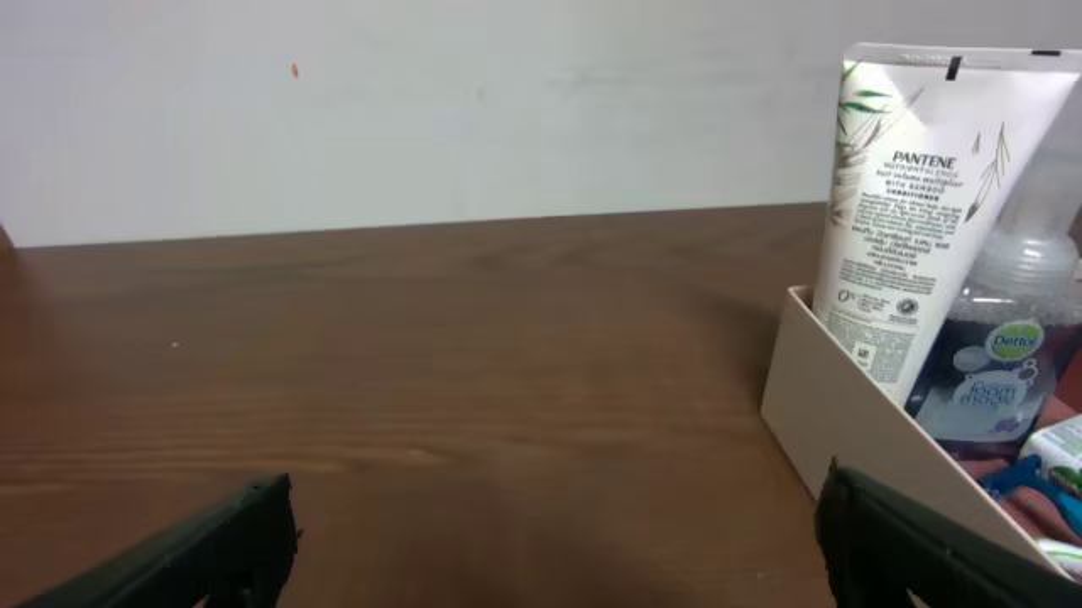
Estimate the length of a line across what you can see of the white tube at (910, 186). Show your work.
Real size: about 6.9 cm
Edge pixels: (836, 147), (990, 229)
Apparent size = sqrt((990 - 836)^2 + (229 - 147)^2) = 174 px
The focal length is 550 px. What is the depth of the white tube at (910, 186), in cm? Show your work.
Depth = focal length * real size / apparent size = 550 * 6.9 / 174 = 21.8 cm
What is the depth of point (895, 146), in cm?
22.3
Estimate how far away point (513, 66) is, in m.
0.527
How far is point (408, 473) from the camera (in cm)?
31.2
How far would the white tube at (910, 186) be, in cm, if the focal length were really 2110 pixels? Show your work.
Depth = focal length * real size / apparent size = 2110 * 6.9 / 174 = 83.7 cm
